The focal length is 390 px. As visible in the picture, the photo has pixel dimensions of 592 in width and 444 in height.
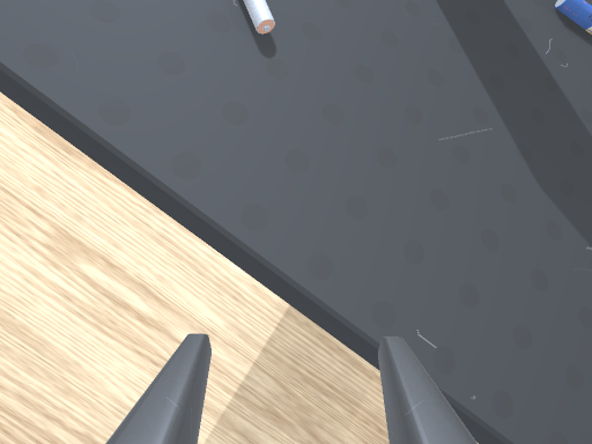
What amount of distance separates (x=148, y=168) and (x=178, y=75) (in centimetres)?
5.0

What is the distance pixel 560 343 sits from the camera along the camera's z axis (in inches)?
8.41

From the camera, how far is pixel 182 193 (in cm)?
16.8

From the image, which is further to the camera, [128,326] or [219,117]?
[128,326]

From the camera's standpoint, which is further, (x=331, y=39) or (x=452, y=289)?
(x=331, y=39)

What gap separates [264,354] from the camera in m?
0.813

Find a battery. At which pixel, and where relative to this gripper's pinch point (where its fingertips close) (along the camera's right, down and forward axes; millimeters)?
(577, 12), offset (224, -201, 202)

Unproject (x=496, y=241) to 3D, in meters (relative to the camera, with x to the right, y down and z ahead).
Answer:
(0.113, 0.011, 0.221)

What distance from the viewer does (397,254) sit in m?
0.195

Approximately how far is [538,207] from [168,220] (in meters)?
0.723

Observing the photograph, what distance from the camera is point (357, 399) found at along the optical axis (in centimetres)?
85.1

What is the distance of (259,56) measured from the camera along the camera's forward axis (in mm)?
204

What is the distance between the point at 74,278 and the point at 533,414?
0.762m

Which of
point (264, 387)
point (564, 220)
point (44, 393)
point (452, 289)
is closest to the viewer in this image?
point (452, 289)

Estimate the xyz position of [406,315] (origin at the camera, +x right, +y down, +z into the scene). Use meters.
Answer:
(0.052, 0.044, 0.187)

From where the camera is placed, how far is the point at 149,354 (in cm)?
74.2

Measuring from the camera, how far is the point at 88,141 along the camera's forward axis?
0.558 feet

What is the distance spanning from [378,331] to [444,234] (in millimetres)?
67
